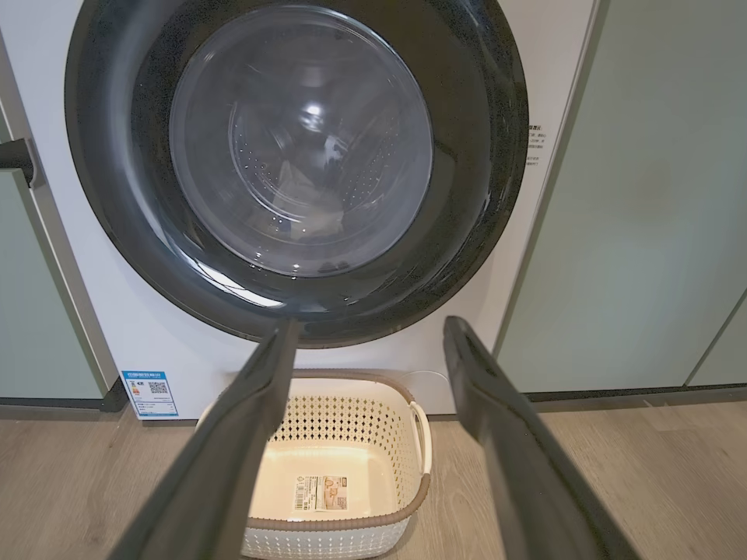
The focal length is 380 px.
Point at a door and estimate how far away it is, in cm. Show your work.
Pixel: (482, 156)
Edges: (78, 174), (522, 174)
Apparent size = 522 - 78 = 444 px
True size ~ 47.9 cm
Distance from the camera = focal length * true size / apparent size = 380 * 47.9 / 444 = 41.0 cm
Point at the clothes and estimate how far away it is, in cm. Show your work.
Pixel: (299, 206)
Edges: (301, 171), (313, 235)
Apparent size = sqrt((313 - 301)**2 + (235 - 171)**2) = 65 px
True size ~ 8.3 cm
Distance from the camera = focal length * true size / apparent size = 380 * 8.3 / 65 = 48.5 cm
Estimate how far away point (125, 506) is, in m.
0.570
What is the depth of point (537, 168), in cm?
46.1
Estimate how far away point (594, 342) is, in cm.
63.7
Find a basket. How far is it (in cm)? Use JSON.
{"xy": [342, 420], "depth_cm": 64.6}
